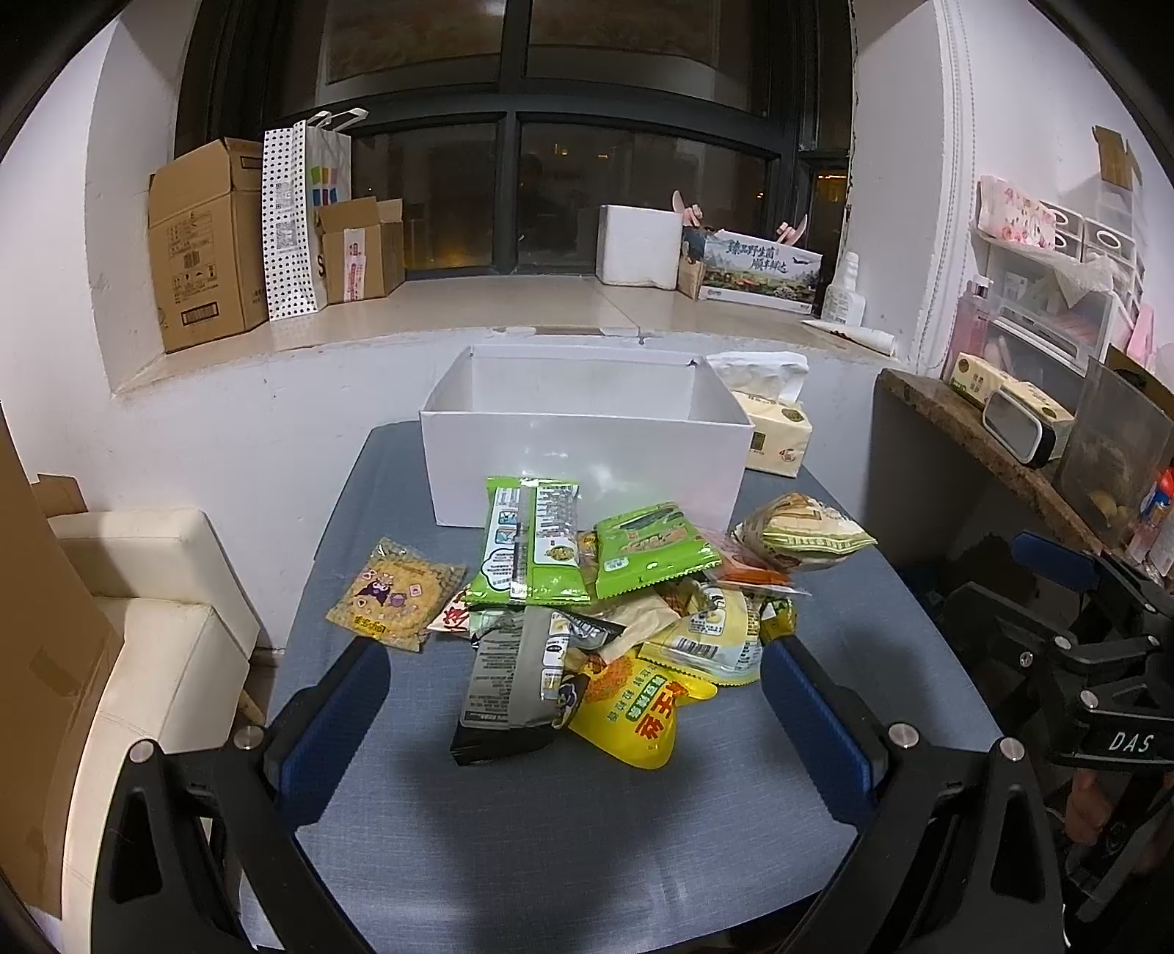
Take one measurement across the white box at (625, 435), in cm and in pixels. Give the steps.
Physical span ≈ 28.0 cm
Edges: (422, 434), (750, 437)
Span in the image = sqrt((750 - 422)^2 + (437 - 434)^2) = 328 px
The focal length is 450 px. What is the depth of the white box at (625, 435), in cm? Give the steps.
Distance = focal length * physical span / span in the image = 450 * 28.0 / 328 = 38.4 cm
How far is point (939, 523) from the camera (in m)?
0.951
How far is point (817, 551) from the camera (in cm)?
25.3
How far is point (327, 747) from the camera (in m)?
0.072
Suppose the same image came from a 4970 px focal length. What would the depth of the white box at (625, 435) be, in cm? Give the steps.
Distance = focal length * physical span / span in the image = 4970 * 28.0 / 328 = 424.3 cm
